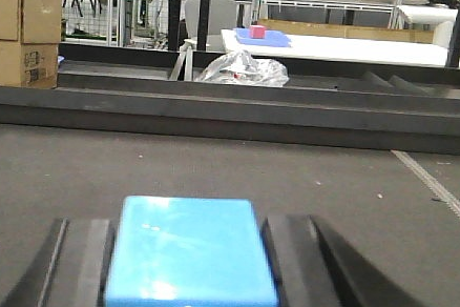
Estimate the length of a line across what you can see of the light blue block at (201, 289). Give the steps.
Physical size ≈ 2.8 cm
Opposite edges: (105, 289), (276, 289)
Size in the image = 276 − 105 = 171 px
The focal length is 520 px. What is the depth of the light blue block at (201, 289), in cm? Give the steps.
Depth = focal length × physical size / size in the image = 520 × 2.8 / 171 = 8.5 cm
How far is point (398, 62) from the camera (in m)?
1.98
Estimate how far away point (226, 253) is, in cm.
9.4
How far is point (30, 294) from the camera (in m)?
0.09
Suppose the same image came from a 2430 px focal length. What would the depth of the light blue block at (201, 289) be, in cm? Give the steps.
Depth = focal length × physical size / size in the image = 2430 × 2.8 / 171 = 39.8 cm
